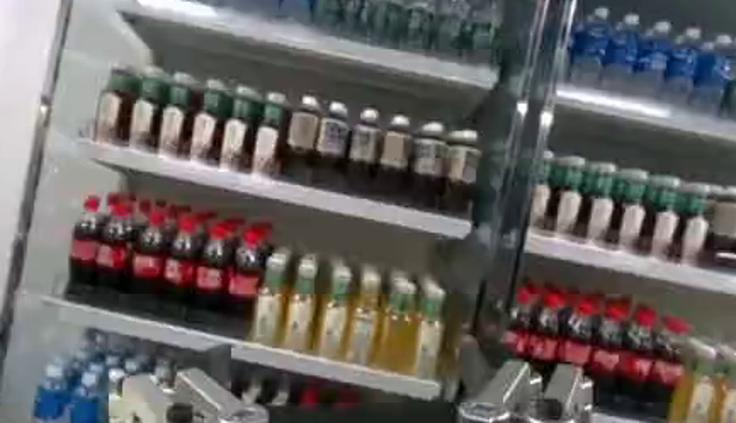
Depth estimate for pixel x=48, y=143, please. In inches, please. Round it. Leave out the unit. 44
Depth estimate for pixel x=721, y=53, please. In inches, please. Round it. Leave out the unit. 54
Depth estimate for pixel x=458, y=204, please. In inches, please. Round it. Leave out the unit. 51
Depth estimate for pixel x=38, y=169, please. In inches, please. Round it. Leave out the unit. 43
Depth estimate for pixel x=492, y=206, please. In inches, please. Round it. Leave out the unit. 46
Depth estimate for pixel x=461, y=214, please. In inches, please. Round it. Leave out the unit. 51
